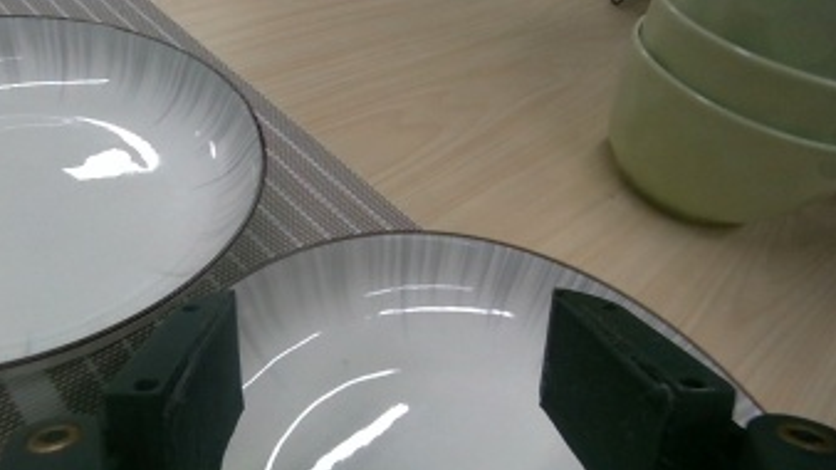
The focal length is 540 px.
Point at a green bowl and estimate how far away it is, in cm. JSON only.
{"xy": [713, 164], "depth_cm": 22.4}
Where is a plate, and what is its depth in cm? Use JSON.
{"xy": [40, 152], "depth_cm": 22.9}
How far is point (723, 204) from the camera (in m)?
0.238
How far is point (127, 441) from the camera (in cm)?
6.3
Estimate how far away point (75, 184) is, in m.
0.221
